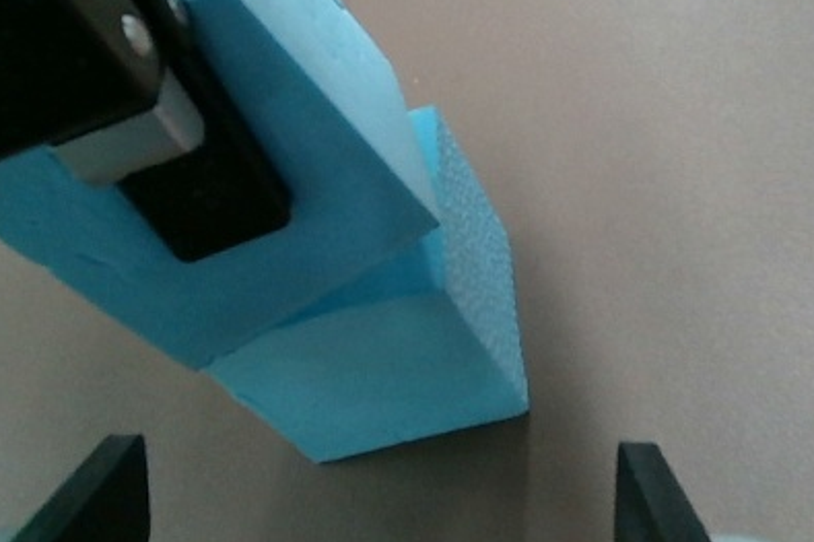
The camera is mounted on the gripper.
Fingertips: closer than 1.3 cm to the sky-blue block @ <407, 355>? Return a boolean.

False

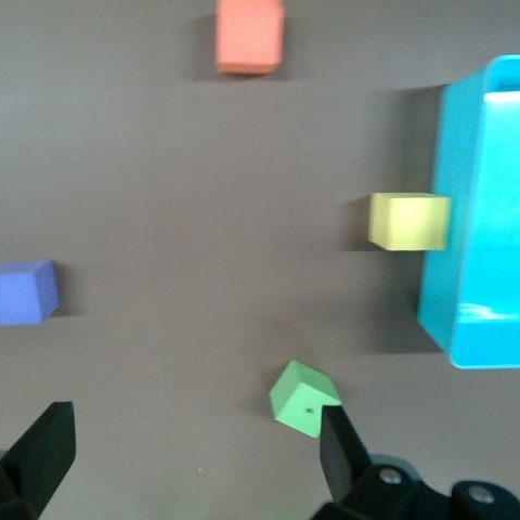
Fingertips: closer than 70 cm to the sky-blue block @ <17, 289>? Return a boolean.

True

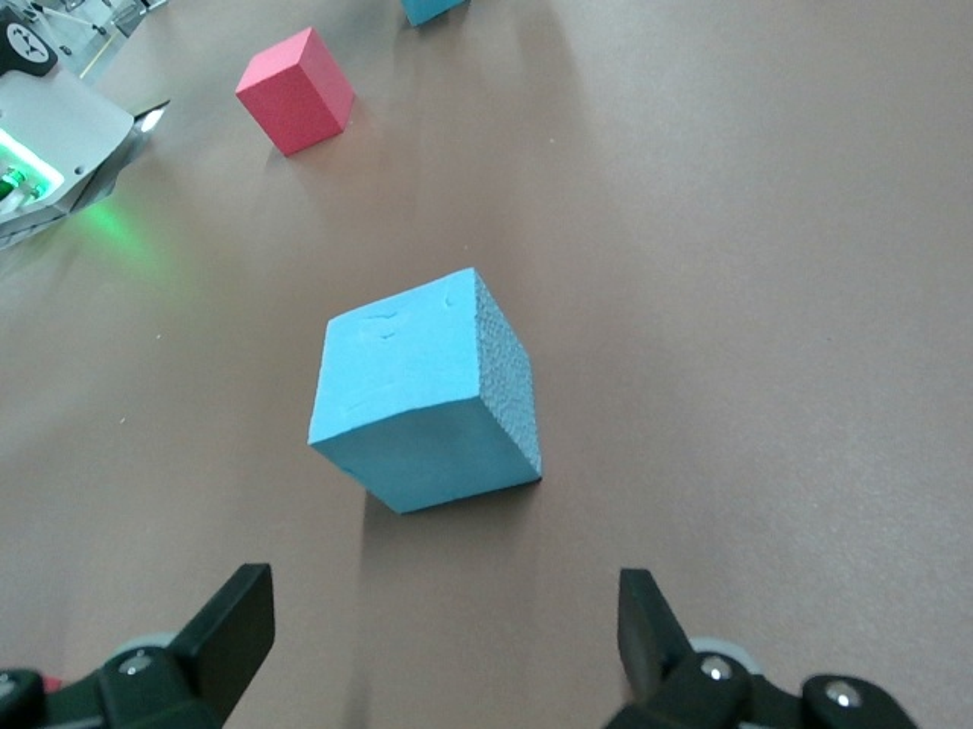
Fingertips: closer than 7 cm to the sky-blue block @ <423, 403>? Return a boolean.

True

